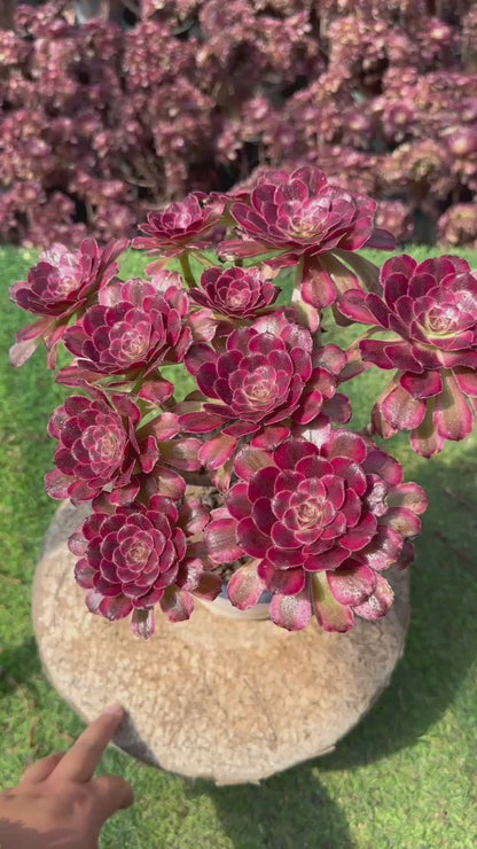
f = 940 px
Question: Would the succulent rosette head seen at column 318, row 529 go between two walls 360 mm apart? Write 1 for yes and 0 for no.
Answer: 1

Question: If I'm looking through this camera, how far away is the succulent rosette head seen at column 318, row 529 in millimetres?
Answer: 651

